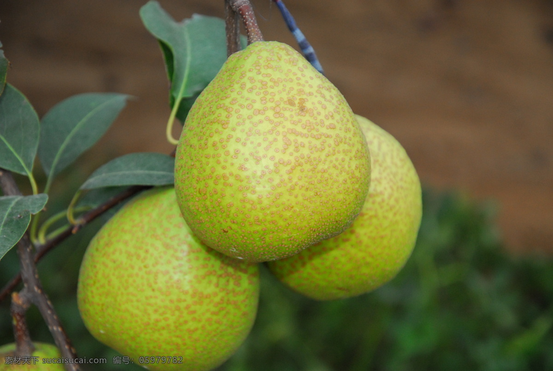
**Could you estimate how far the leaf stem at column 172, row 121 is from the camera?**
397 mm

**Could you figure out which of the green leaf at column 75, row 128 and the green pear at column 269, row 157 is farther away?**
the green leaf

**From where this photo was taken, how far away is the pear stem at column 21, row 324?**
349 mm

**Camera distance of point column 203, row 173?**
298 mm

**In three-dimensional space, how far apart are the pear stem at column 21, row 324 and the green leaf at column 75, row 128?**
108 mm

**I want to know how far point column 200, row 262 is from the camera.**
340 mm

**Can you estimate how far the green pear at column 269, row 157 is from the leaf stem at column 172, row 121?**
118 mm

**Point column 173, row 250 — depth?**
338 mm

